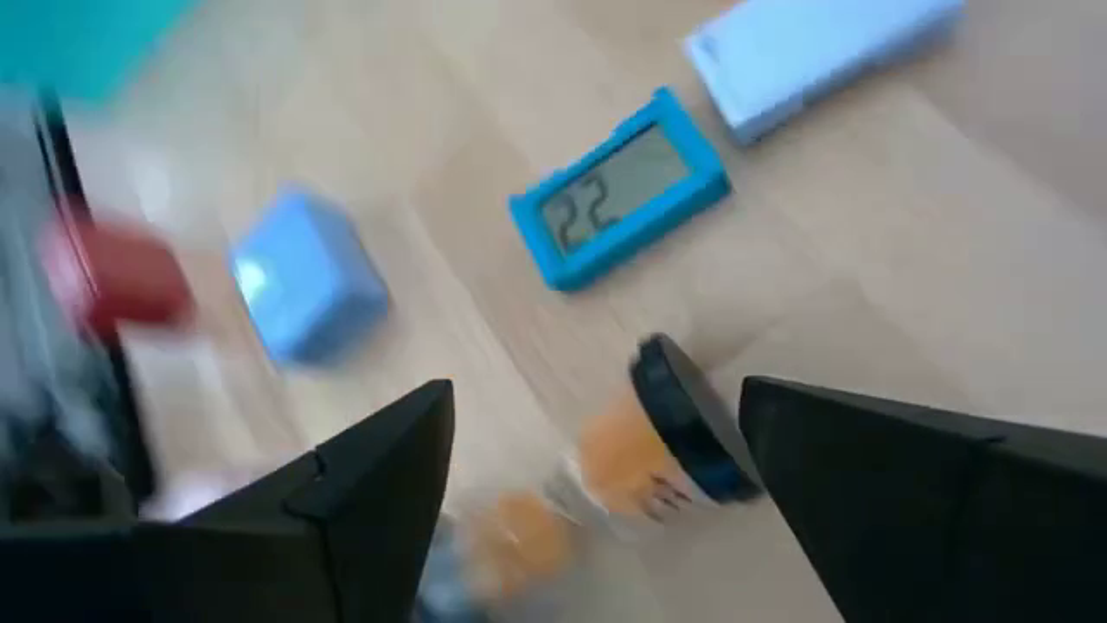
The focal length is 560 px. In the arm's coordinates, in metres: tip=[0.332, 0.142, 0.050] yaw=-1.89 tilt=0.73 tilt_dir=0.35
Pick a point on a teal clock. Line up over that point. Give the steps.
Teal clock: pixel (618, 187)
Where the gripper would land: (645, 407)
Offset right in the image ≈ -0.017 m
Offset up in the image ≈ 0.067 m
Image right, in the arm's axes = (cos(yaw), sin(yaw)) = (cos(-1.89), sin(-1.89)) = (-0.314, -0.949)
Image up, in the arm's axes = (-sin(yaw), cos(yaw)) = (0.949, -0.314)
Move = offset right × image right + offset up × image up = -0.017 × (-0.314, -0.949) + 0.067 × (0.949, -0.314) = (0.069, -0.005) m
Goal = tip + move = (0.332, 0.142) + (0.069, -0.005) = (0.401, 0.137) m
Length of the move = √(0.069² + (-0.005)²) = 0.069 m
Lined up before moving (within 0.02 m)? 0.069 ≥ 0.02, so no
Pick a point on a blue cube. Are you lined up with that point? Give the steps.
Blue cube: pixel (310, 276)
Where the gripper would land: (645, 407)
Offset right in the image ≈ -0.130 m
Offset up in the image ≈ 0.048 m
Image right, in the arm's axes = (cos(yaw), sin(yaw)) = (cos(-1.89), sin(-1.89)) = (-0.314, -0.949)
Image up, in the arm's axes = (-sin(yaw), cos(yaw)) = (0.949, -0.314)
Move = offset right × image right + offset up × image up = -0.130 × (-0.314, -0.949) + 0.048 × (0.949, -0.314) = (0.086, 0.108) m
Goal = tip + move = (0.332, 0.142) + (0.086, 0.108) = (0.418, 0.250) m
Length of the move = √(0.086² + 0.108²) = 0.138 m
Lined up (within 0.02 m)? 0.138 ≥ 0.02, so no
